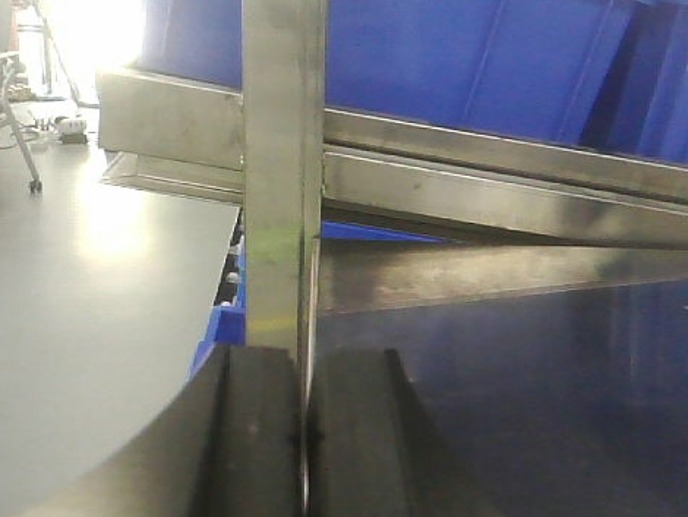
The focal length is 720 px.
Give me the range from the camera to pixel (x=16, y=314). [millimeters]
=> 2052 mm
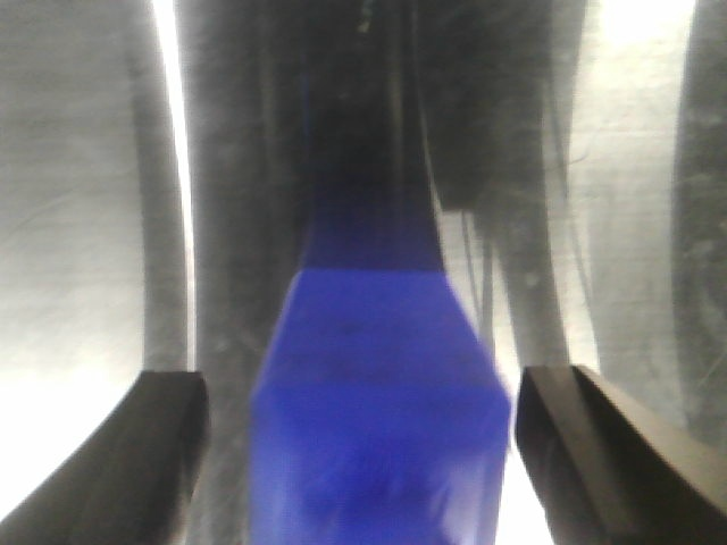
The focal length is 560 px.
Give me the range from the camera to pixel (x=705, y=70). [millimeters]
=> 148 mm
